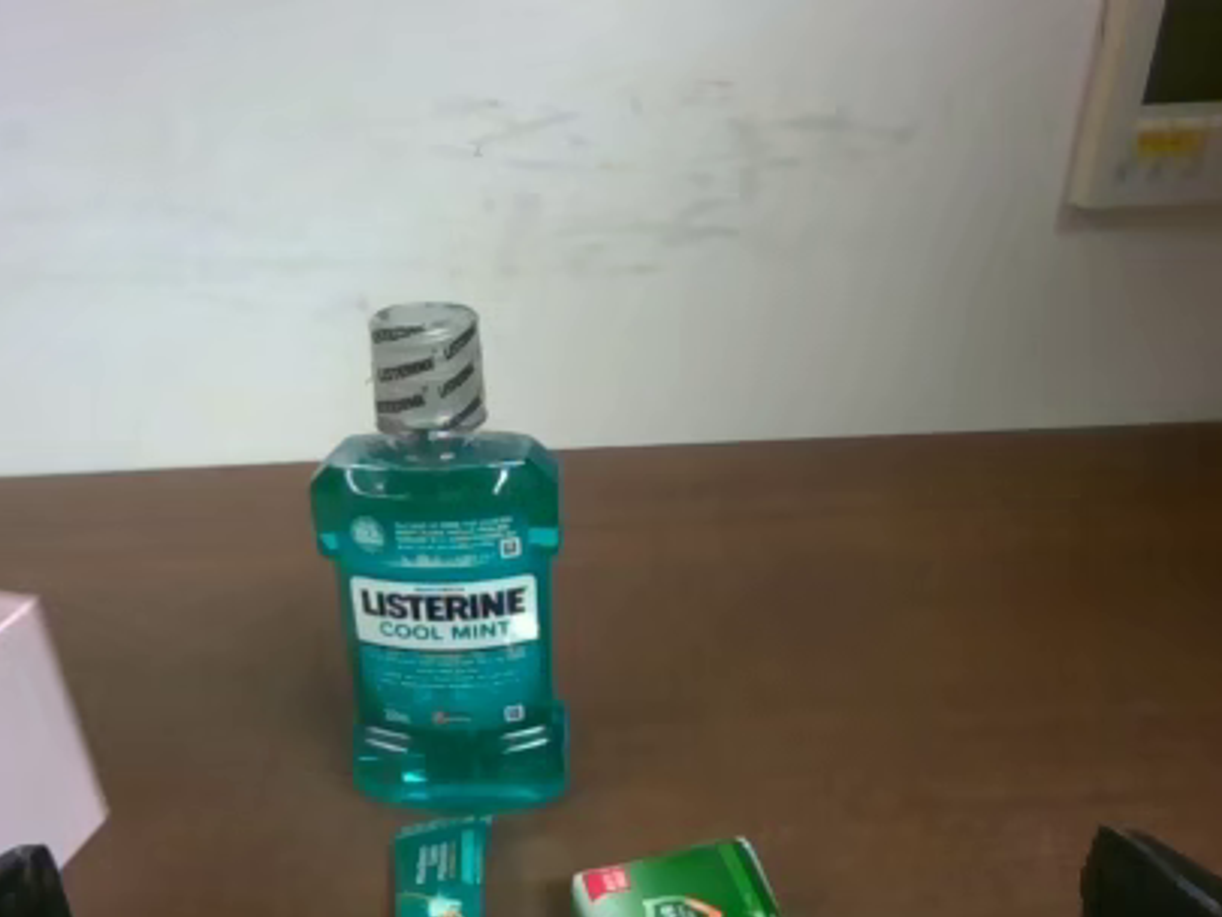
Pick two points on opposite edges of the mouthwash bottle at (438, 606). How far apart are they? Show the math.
True span ≈ 17.4 cm
Edges: (429, 302), (444, 806)
Span in pixels = √((444 − 429)² + (806 − 302)²) = 504 px
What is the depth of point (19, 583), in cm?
50.6
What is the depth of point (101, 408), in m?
0.614
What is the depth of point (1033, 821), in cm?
33.8
